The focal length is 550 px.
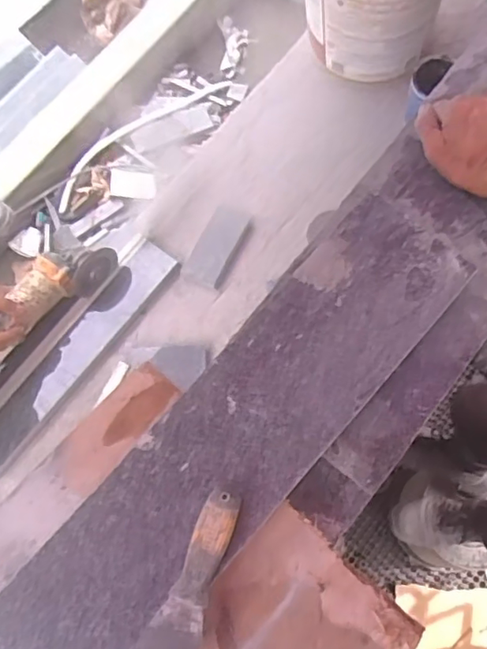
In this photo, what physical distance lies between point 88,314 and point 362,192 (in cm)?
71.4

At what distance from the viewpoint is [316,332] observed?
1.806ft

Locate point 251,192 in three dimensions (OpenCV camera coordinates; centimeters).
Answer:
(2.2, -26.6, 116.4)

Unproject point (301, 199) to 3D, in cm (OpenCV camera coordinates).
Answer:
(12.7, -25.5, 116.4)

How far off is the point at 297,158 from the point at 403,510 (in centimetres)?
83.0

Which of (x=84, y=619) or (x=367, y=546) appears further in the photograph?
(x=367, y=546)

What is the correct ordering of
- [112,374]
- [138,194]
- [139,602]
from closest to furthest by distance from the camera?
[139,602] < [112,374] < [138,194]

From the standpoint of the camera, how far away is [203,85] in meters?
2.316

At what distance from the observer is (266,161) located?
118.2 cm

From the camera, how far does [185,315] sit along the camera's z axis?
1.100m

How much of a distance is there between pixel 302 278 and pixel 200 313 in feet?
1.791

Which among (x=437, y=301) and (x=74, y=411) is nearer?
(x=437, y=301)

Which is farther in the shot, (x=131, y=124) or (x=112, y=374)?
(x=131, y=124)

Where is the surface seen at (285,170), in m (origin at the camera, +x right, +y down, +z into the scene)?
(0.094, -0.317, 1.182)

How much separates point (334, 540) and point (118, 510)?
210mm

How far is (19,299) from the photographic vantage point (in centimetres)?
103.9

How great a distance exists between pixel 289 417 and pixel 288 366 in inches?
2.04

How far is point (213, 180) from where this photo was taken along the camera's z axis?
1.168 metres

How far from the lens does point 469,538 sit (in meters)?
1.162

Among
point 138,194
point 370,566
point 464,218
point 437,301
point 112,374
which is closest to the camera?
point 437,301

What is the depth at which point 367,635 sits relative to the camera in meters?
0.470

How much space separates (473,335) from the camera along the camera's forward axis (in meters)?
0.567

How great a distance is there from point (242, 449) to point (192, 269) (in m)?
0.646
